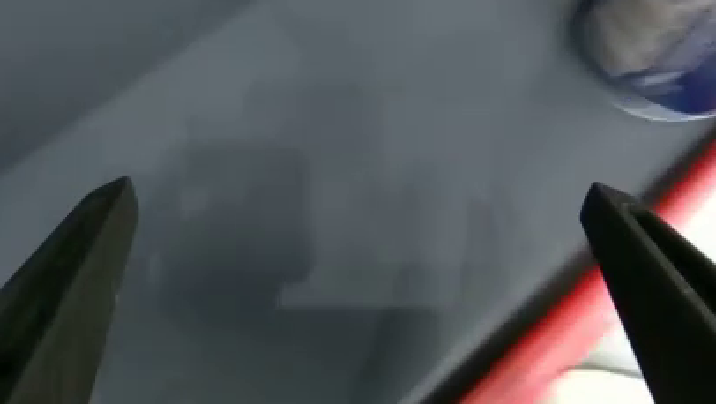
Checking: how far is the spot at pixel (443, 373) from my camera right now? No need to be exact. Tell me briefly.
It's 163 millimeters away.
If I'm looking through this camera, how far away is the spot at pixel (581, 25)? No need to be exact. Tell me briefly.
Approximately 208 millimeters.
What's the depth to the spot at pixel (0, 97)? No need to be exact. Tell me briefly.
187 millimeters, roughly.
Distance from the spot at pixel (581, 25) to the spot at pixel (443, 373)? No need to be exact. Tell me briefly.
They're about 129 millimeters apart.
So is the spot at pixel (170, 0) further from the camera than 100 millimeters, would you say? True or false?
true
